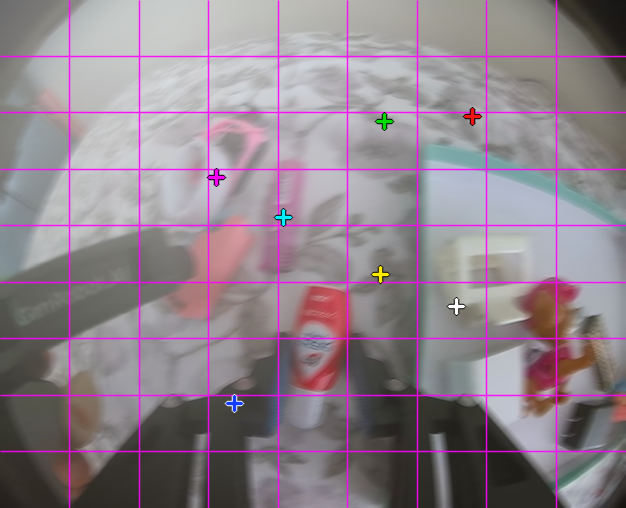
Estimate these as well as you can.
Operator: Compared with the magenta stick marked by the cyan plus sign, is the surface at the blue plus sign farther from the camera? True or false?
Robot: False.
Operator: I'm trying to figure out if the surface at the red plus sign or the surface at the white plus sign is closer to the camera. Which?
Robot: The surface at the white plus sign.
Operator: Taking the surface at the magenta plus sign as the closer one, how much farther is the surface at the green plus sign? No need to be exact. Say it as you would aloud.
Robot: Twenty-seven millimetres.
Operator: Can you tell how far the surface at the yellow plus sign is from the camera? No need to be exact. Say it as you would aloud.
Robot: One hundred thirty-five millimetres.
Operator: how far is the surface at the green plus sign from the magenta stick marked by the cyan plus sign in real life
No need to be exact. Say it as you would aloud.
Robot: One hundred seven millimetres.
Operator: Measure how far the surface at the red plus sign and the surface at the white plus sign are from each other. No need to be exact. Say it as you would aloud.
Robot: One hundred eighty-nine millimetres.
